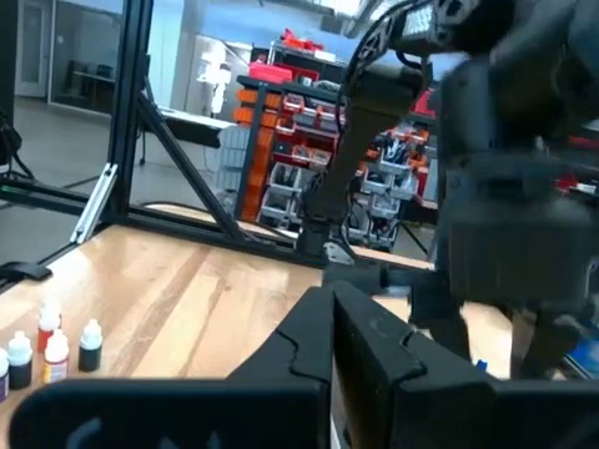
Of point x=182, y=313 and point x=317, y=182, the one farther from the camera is point x=317, y=182.
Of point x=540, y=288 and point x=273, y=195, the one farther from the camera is point x=273, y=195.
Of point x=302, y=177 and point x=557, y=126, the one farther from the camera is point x=302, y=177.
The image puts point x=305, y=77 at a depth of 95.4 inches.
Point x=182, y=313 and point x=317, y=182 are 12.5 inches apart.
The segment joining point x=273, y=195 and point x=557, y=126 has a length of 89.8 inches.
